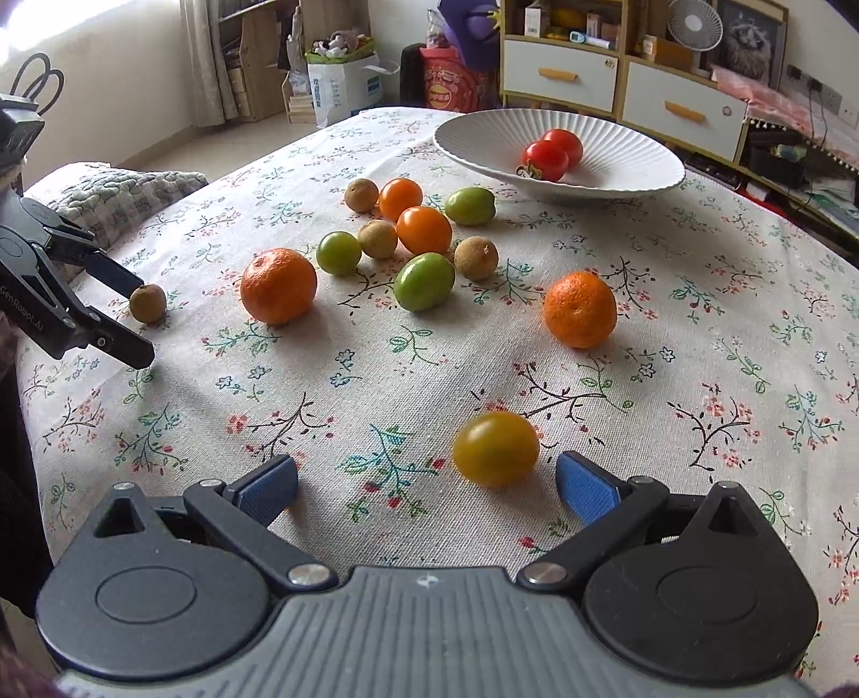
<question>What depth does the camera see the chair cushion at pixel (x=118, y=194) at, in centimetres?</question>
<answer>Roughly 30.7 centimetres.</answer>
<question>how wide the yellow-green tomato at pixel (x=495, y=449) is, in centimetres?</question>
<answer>Roughly 2.9 centimetres.</answer>
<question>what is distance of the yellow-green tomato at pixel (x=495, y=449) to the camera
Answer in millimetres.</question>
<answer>Roughly 132 millimetres.</answer>
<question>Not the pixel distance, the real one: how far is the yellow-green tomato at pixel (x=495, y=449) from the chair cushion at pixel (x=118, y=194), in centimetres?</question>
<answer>Roughly 45.0 centimetres.</answer>
